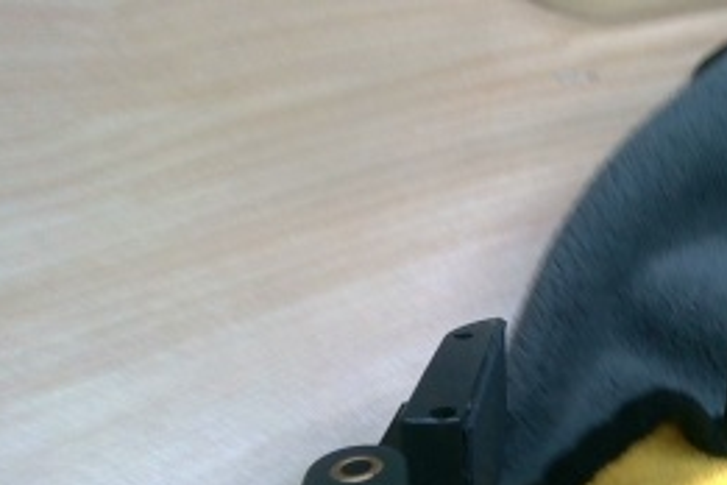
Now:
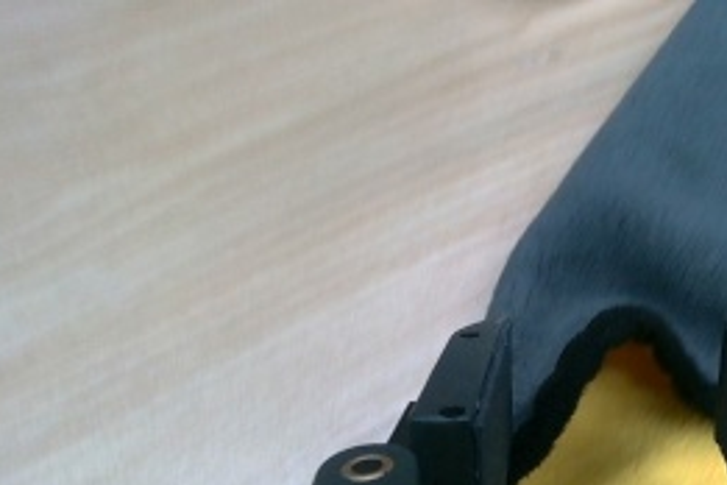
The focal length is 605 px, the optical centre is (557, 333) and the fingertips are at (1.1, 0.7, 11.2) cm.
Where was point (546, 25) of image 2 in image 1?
[587, 45]
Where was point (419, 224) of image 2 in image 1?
[458, 212]
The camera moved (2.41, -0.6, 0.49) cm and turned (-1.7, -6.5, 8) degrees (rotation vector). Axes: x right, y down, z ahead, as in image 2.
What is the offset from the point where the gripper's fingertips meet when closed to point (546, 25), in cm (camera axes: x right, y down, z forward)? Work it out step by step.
Match in image 1: (587, 45)
Lens distortion: small
Corrected for the turn = (587, 45) rotated by (1.7, 6.5, -8) degrees = (614, 14)
Shift in x = 614 - 546 = 68 px
Pixels from centre = 614 - 557 = 57 px
Depth = (focal length * move right - pixels from centre * move ahead) / shift = (605 * 2.41 - 57 * 0.49) / 68 = (1458.05 - 27.93) / 68 = 1430.12 / 68 = 21.0 cm
Right of the camera = (x - centre x) * depth / focal length = (546 - 557) * 21.0 / 605 = -0.4 cm
Down from the camera = (y - centre y) * depth / focal length = (25 - 333) * 21.0 / 605 = -10.7 cm
Offset = (right, down, depth) - fingertips = (-0.4, -10.7, 21.0) - (1.1, 0.7, 11.2) = (-1.5, -11.4, 9.8) cm
Between the fingers? no
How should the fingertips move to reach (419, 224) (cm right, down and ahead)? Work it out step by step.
Match in image 1: (458, 212)
Lens distortion: small
Corrected for the turn = (458, 212) rotated by (1.7, 6.5, -8) degrees = (510, 205)
Shift in x = 510 - 419 = 91 px
Pixels from centre = 510 - 557 = -47 px
Depth = (focal length * move right - pixels from centre * move ahead) / shift = (605 * 2.41 - (-47) * 0.49) / 91 = (1458.05 - (-23.03)) / 91 = 1481.08 / 91 = 16.3 cm
Right of the camera = (x - centre x) * depth / focal length = (419 - 557) * 16.3 / 605 = -3.7 cm
Down from the camera = (y - centre y) * depth / focal length = (224 - 333) * 16.3 / 605 = -2.9 cm
Offset = (right, down, depth) - fingertips = (-3.7, -2.9, 16.3) - (1.1, 0.7, 11.2) = (-4.8, -3.6, 5.1) cm
Between the fingers? no
